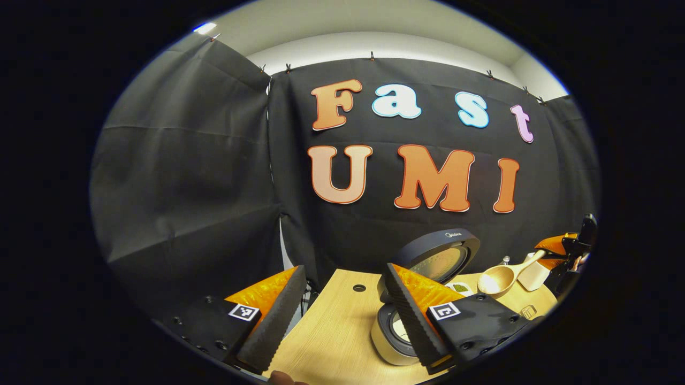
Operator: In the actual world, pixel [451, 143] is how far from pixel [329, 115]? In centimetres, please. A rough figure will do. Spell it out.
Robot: Sixty-one centimetres
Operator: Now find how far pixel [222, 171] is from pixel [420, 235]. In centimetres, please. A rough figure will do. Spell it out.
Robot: Ninety-four centimetres
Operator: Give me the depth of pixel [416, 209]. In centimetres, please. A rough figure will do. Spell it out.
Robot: Seventy-two centimetres
